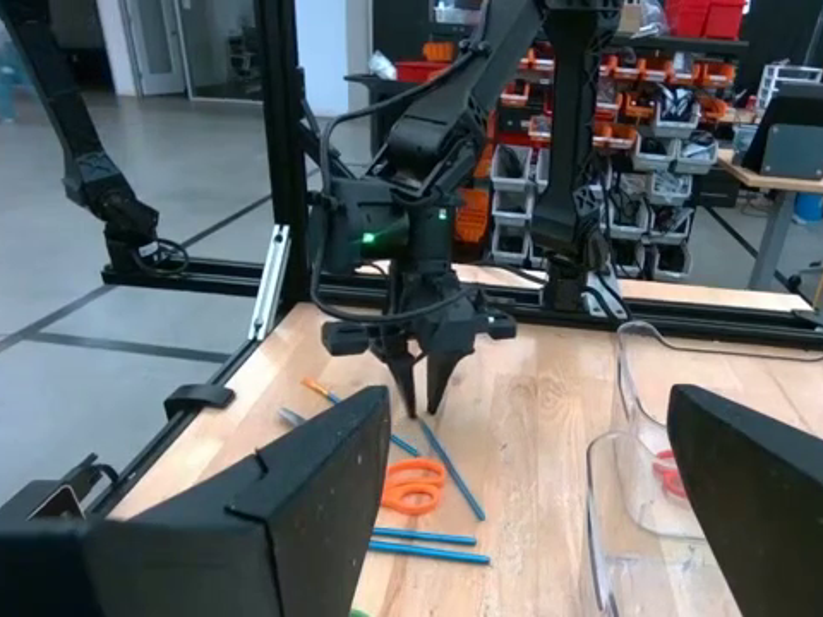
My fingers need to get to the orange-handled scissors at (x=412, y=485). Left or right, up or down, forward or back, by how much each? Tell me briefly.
You'd move 62 millimeters left, 239 millimeters down and 281 millimeters forward.
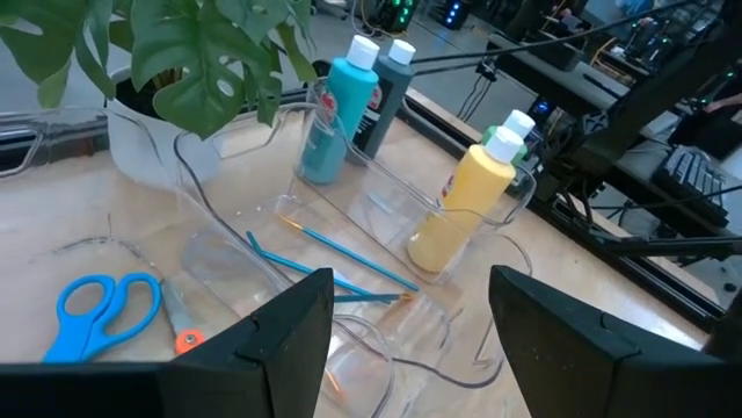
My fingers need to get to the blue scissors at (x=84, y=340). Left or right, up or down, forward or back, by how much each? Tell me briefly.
You'd move 185 millimeters left, 93 millimeters down and 87 millimeters forward.
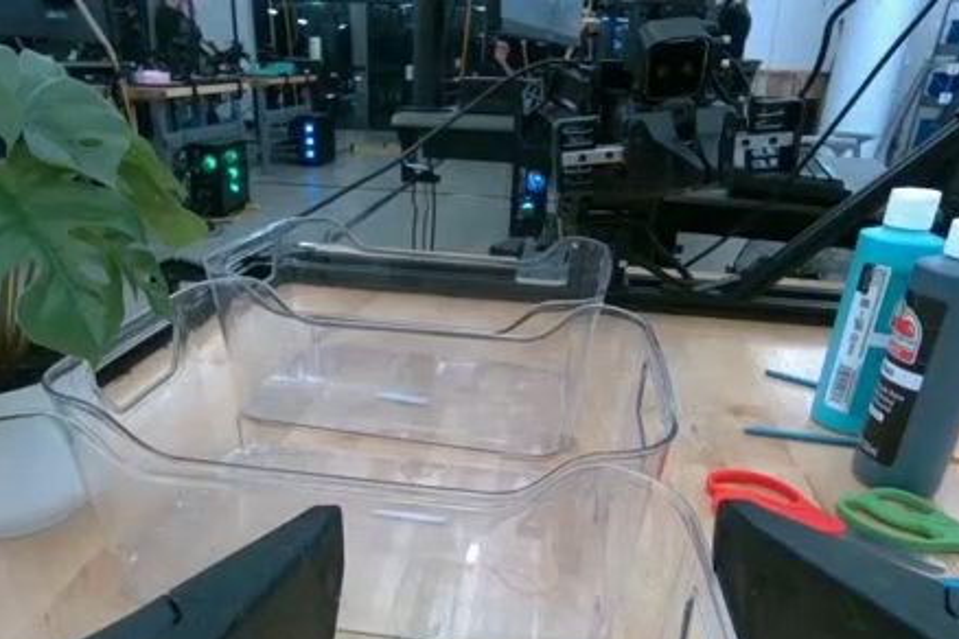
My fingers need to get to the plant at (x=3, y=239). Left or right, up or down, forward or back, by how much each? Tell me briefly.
You'd move 179 millimeters left, 23 millimeters up and 166 millimeters forward.
